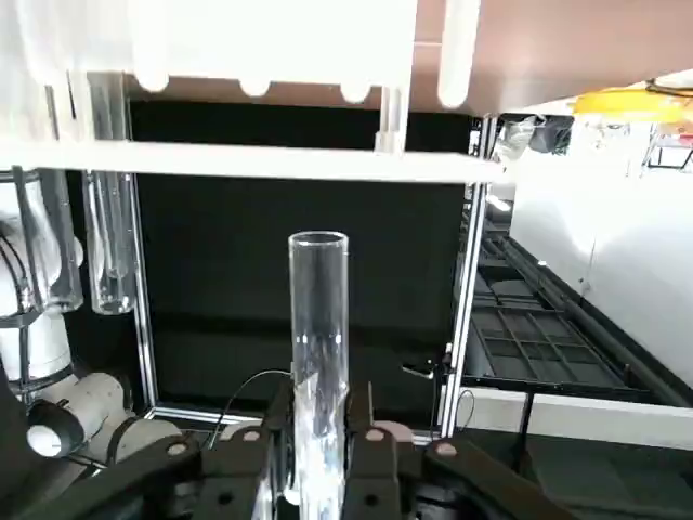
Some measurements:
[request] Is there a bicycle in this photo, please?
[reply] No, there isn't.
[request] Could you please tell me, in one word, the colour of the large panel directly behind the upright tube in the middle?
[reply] Black
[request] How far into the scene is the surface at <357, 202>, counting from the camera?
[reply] 1.37 meters
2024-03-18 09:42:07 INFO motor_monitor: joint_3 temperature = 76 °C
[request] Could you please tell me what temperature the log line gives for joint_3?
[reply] 76 °C
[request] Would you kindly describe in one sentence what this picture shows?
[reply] A dark gripper holds a clear, upright tube beneath a white rack with more clear tubes hanging at the left, with a metal frame and parts of a white robot arm in the background.
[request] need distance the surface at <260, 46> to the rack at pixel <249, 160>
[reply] 0.05 meters
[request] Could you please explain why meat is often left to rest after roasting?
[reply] Resting lets the juices settle back through the meat, so it stays moister when it is carved.
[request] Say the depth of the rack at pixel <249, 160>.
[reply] 0.14 meters
